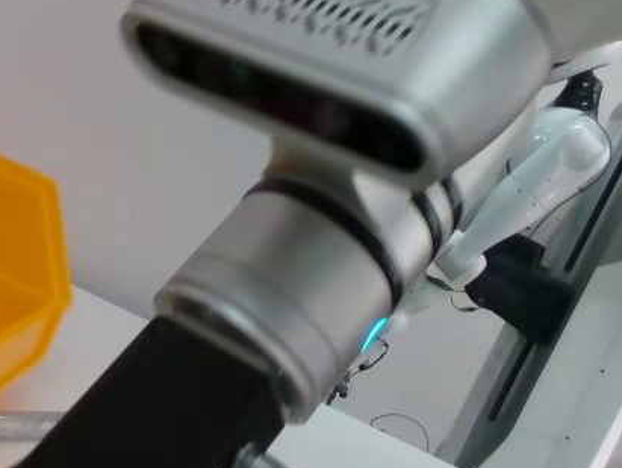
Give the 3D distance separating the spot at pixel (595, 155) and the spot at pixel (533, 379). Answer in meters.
About 0.50 m.

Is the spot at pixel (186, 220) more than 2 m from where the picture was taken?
Nope.

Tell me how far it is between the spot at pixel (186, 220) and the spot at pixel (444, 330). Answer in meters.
About 1.63 m.

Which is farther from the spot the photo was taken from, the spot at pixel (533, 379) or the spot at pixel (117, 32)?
The spot at pixel (533, 379).

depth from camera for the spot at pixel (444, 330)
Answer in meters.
About 2.34 m.

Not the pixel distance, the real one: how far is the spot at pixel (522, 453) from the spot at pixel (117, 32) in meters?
About 1.52 m.

